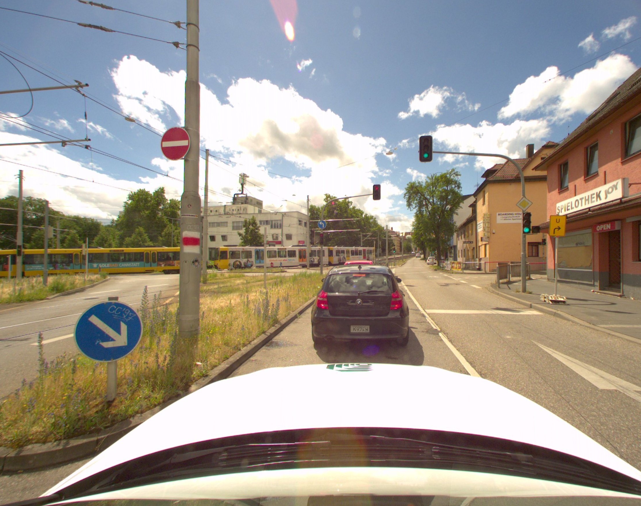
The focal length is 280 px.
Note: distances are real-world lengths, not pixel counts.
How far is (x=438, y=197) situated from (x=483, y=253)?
33.4 feet

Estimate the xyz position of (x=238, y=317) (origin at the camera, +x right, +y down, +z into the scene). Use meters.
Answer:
(-1.89, 1.51, 6.78)

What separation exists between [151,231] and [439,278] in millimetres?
70110

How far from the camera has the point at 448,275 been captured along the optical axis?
2317 centimetres

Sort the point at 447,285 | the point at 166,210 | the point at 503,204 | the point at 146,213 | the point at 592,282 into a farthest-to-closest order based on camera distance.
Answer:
1. the point at 166,210
2. the point at 146,213
3. the point at 503,204
4. the point at 447,285
5. the point at 592,282

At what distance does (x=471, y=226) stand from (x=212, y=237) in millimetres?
67857

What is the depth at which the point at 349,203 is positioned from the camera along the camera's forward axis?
78299 mm

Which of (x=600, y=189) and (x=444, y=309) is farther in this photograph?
(x=600, y=189)

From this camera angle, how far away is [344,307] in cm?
456

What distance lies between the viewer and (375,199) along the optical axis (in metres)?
18.4

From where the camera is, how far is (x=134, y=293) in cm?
1417

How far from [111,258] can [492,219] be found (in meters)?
43.2

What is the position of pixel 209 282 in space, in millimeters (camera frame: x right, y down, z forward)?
(-7258, 1953, 19360)

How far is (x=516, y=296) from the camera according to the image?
9166 mm

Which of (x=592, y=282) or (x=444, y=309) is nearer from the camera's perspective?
(x=444, y=309)

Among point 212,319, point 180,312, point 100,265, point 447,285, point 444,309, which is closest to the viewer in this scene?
point 180,312

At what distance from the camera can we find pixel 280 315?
22.8ft

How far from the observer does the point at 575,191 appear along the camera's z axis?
38.5 ft

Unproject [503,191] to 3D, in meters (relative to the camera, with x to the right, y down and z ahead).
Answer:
(17.07, -5.65, 24.69)

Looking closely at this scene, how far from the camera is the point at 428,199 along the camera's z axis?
37627mm

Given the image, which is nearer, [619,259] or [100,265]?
[619,259]

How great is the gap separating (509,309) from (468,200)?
44447mm

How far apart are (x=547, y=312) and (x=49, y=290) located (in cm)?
1923
